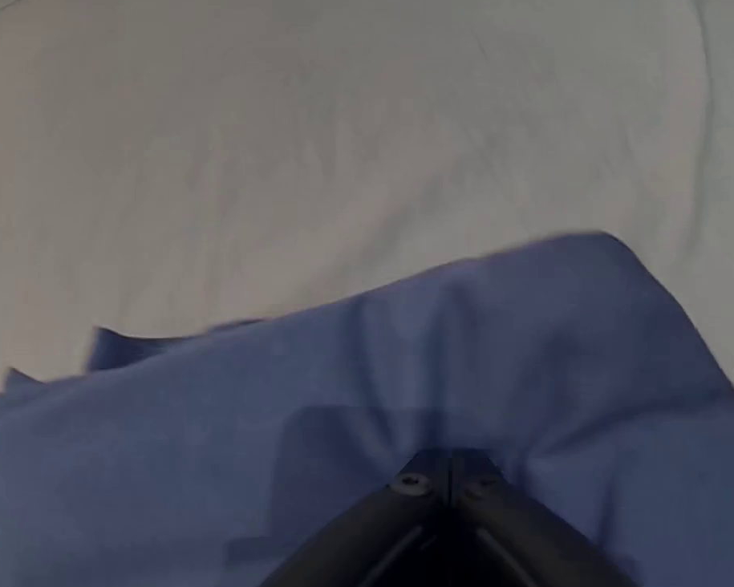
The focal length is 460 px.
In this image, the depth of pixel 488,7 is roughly 0.339 m.
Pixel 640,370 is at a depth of 0.151 m.
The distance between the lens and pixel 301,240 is 0.210 m.
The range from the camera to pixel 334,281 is 0.195 m.
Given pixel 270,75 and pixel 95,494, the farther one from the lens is pixel 270,75.
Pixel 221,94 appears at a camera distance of 0.291 m.
